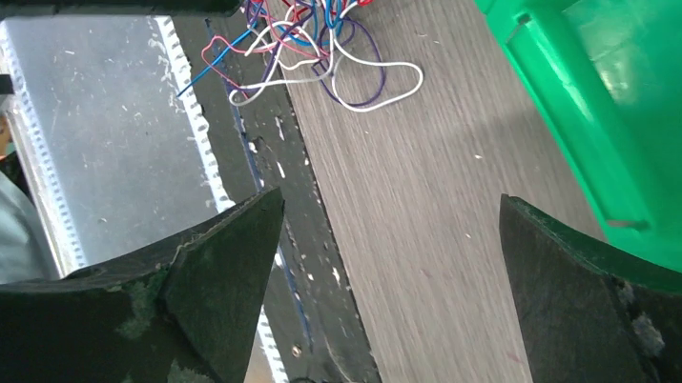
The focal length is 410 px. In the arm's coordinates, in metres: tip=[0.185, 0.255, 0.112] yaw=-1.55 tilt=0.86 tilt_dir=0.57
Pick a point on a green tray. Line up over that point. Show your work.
Green tray: at (643, 15)
Where the gripper would land: (483, 158)
Offset right in the image ≈ 0.073 m
Offset up in the image ≈ 0.073 m
Image right, in the arm's axes = (cos(yaw), sin(yaw)) = (cos(-1.55), sin(-1.55)) = (0.021, -1.000)
Image up, in the arm's axes = (-sin(yaw), cos(yaw)) = (1.000, 0.021)
Move = offset right × image right + offset up × image up = 0.073 × (0.021, -1.000) + 0.073 × (1.000, 0.021) = (0.075, -0.071) m
Target = tip + move = (0.185, 0.255) + (0.075, -0.071) = (0.260, 0.184) m
Length of the move = √(0.075² + (-0.071)²) = 0.103 m
Lined up before the move (within 0.02 m)? 0.103 ≥ 0.02, so no
